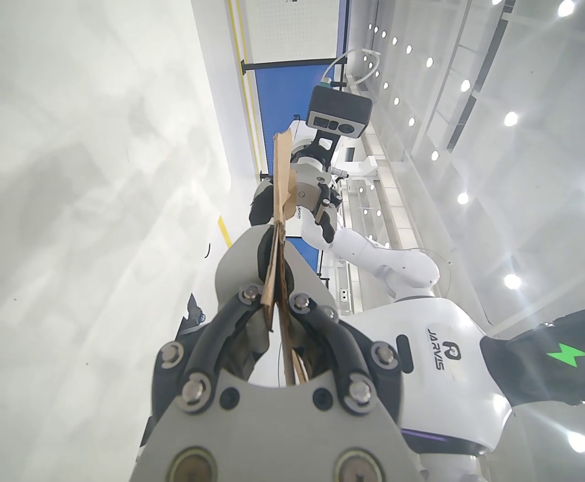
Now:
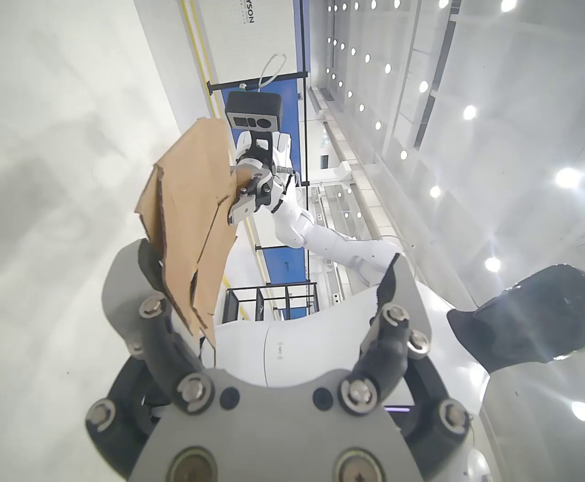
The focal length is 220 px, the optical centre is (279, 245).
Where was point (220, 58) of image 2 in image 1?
[256, 36]
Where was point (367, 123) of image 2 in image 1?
[400, 117]
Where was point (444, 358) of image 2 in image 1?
[471, 388]
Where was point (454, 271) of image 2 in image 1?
[471, 283]
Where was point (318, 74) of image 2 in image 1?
[354, 61]
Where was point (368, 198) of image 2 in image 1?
[391, 197]
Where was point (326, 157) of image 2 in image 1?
[352, 149]
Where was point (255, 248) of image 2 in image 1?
hidden
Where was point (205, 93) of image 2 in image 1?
[238, 72]
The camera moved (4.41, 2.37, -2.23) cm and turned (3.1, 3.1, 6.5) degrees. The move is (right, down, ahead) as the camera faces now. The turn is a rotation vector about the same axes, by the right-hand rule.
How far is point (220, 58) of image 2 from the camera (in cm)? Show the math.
Match in image 1: (256, 36)
Lens distortion: too large to triangulate
Depth by eye ~ 235.0 cm
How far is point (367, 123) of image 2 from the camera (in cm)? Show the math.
Match in image 1: (400, 117)
Lens distortion: small
Without the rotation = (400, 117) rotated by (-3.1, -3.1, -6.5) degrees = (368, 124)
Shift in x = 368 - 367 = 1 px, too small to triangulate
Depth by eye ~ 586.6 cm
